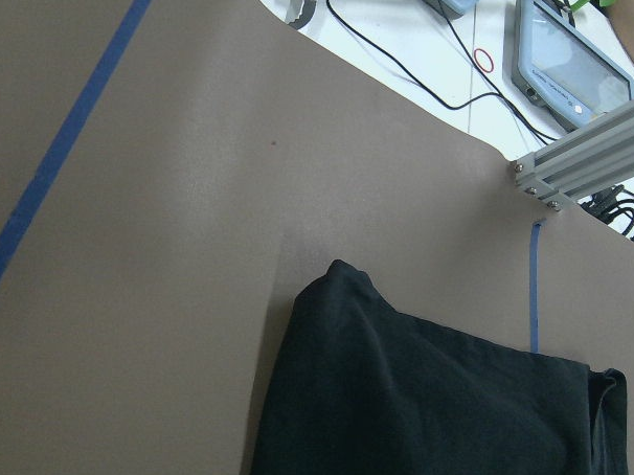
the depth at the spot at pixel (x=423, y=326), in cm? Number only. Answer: 36.7
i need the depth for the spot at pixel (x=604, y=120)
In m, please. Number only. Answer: 0.420
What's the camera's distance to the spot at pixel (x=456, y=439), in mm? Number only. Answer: 339
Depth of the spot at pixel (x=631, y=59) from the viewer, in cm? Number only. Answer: 105.6
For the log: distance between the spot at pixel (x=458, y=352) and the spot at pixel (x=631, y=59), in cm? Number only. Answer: 100.7
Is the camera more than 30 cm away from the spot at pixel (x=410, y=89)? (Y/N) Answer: Y.
